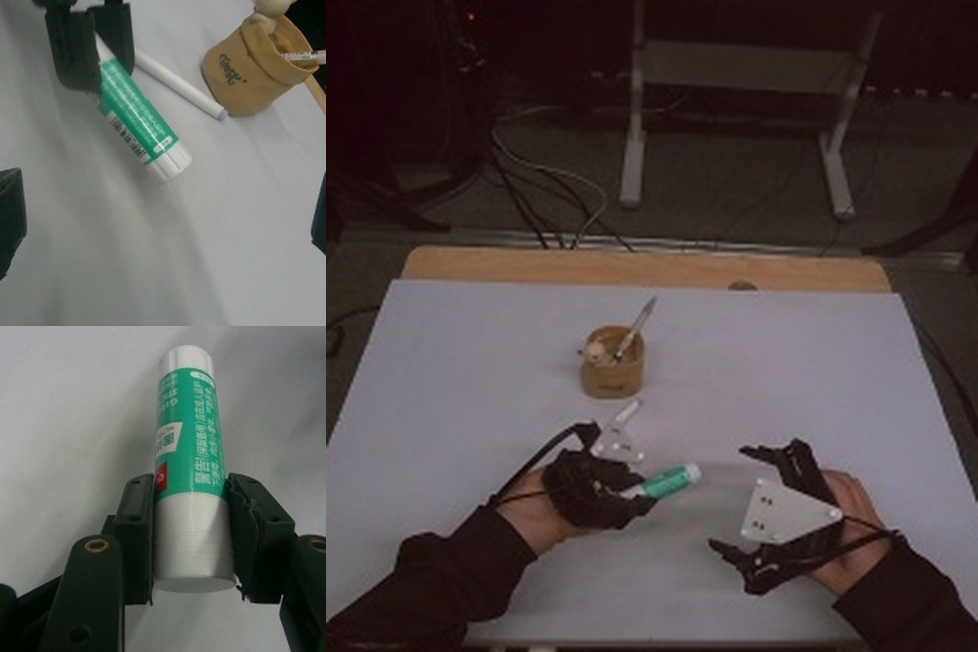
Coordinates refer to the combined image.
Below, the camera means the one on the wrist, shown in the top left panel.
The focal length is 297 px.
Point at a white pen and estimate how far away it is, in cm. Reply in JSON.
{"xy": [177, 84], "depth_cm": 27.1}
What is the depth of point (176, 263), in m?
0.196
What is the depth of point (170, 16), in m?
0.338
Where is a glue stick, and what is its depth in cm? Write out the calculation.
Location: (140, 118)
Edges: (112, 124), (145, 98)
Apparent size = √((145 - 112)² + (124 - 98)²) = 42 px
Actual size ≈ 2.2 cm
Depth = focal length · actual size / apparent size = 297 · 2.2 / 42 = 15.6 cm
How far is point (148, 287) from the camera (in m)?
0.180
